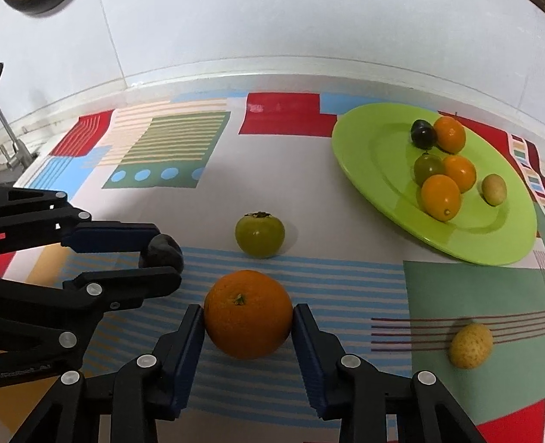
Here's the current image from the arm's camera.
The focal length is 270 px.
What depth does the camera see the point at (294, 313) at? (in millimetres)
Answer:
About 108 millimetres.
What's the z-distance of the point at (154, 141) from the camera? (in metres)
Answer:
About 0.271 metres.
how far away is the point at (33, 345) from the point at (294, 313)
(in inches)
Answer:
About 4.1 inches.
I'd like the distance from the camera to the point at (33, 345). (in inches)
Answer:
About 2.1 inches.
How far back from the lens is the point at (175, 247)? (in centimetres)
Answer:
About 13.9 centimetres.
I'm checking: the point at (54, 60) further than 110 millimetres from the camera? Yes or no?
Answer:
Yes.
